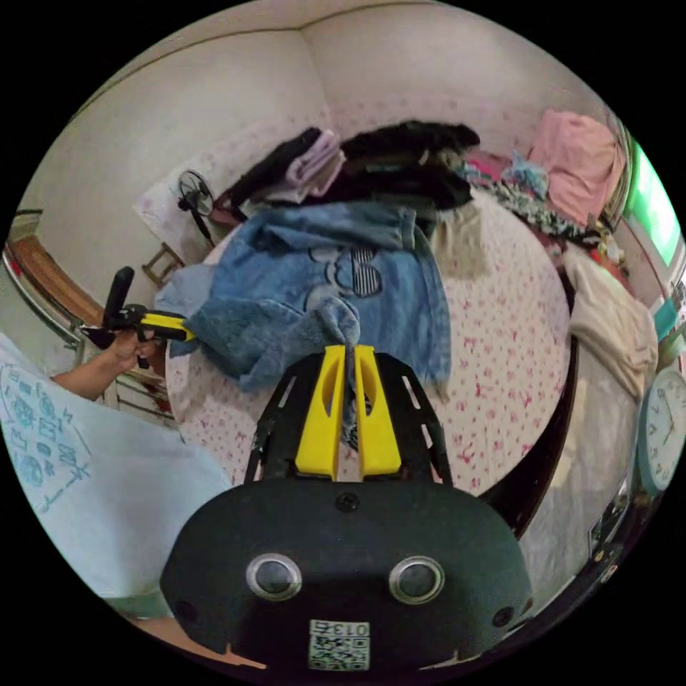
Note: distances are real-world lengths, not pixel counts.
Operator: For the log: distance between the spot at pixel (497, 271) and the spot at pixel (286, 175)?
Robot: Somewhere around 26.7 inches.
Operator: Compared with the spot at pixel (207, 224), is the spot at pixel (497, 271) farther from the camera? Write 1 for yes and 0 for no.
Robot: 0
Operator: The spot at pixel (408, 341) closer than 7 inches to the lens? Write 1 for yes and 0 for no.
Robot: 0
